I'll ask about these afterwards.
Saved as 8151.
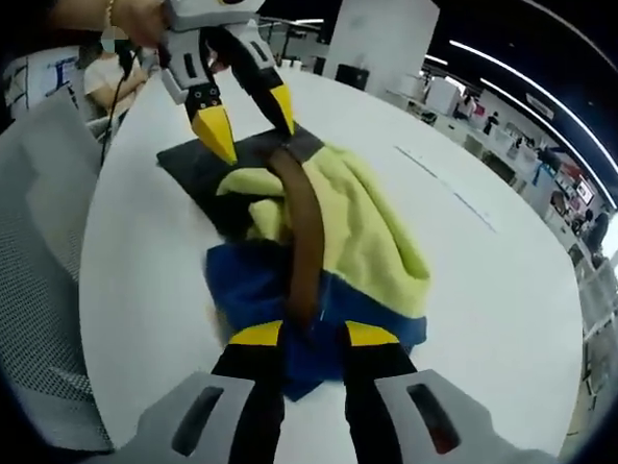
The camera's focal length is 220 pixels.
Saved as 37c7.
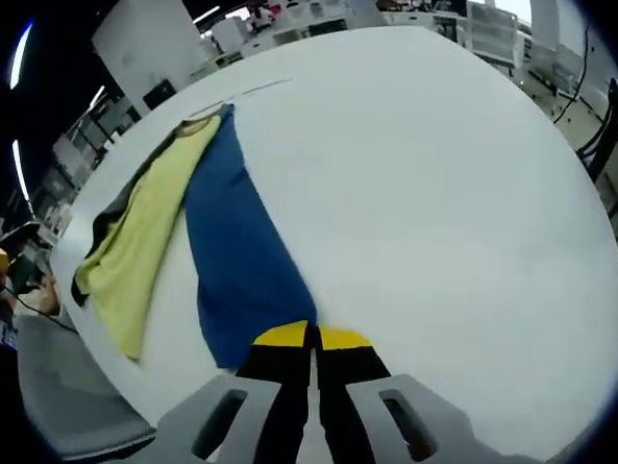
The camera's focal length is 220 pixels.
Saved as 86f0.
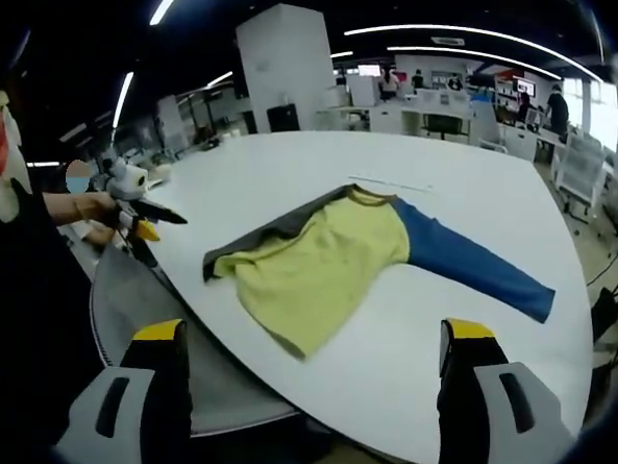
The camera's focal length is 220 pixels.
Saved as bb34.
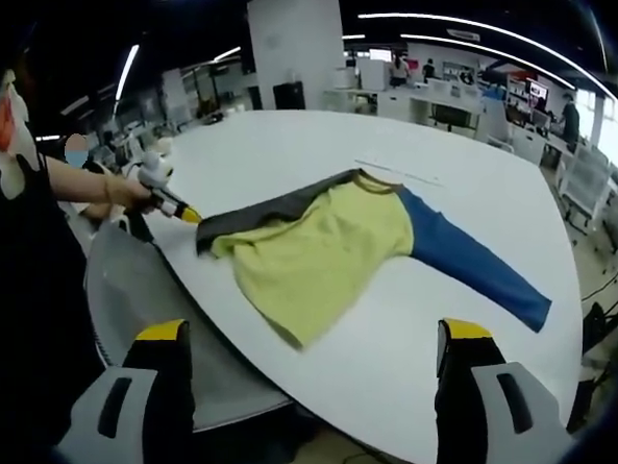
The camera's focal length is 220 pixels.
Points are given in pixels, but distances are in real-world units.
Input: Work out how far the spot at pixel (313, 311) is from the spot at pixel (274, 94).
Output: About 3.052 m.
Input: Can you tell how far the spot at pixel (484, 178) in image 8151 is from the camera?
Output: About 0.524 m.
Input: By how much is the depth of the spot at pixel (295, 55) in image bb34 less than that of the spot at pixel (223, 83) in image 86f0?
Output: 2.148 m.
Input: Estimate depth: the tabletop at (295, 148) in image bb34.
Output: About 0.780 m.
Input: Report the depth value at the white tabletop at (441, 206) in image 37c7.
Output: About 0.138 m.
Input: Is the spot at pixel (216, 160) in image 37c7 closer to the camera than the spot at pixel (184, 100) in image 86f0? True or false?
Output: True.
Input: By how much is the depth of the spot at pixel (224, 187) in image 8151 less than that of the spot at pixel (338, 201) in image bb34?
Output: 0.297 m.
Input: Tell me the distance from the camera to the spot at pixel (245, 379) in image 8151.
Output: About 0.064 m.
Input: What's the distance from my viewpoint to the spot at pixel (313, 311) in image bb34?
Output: About 0.292 m.
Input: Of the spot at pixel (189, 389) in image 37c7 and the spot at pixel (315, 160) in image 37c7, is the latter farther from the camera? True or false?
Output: True.
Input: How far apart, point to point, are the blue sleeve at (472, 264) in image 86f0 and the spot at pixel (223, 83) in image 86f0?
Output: About 6.215 m.
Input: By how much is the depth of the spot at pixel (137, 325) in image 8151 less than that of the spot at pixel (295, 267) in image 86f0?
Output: 0.280 m.
